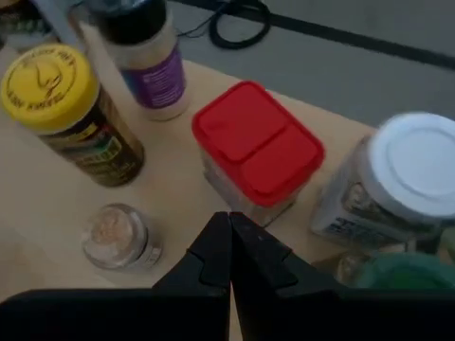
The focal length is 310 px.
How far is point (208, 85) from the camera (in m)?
0.266
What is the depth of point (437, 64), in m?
1.259
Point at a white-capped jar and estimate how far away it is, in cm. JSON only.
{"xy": [412, 180], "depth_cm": 11.7}
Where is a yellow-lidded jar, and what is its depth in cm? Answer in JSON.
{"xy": [55, 98], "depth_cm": 14.8}
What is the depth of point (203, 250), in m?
0.075
